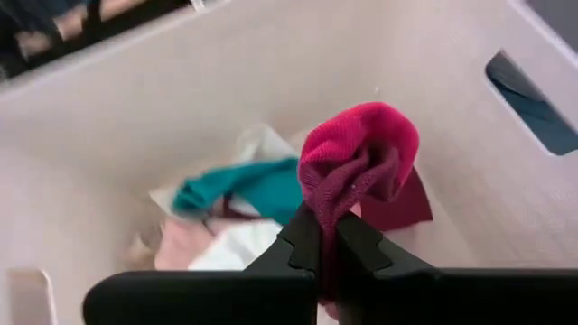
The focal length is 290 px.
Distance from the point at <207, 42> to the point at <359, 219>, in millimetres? 188
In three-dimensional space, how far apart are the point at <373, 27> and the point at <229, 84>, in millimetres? 144
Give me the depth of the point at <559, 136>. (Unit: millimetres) 185
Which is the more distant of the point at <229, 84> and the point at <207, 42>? point at <229, 84>
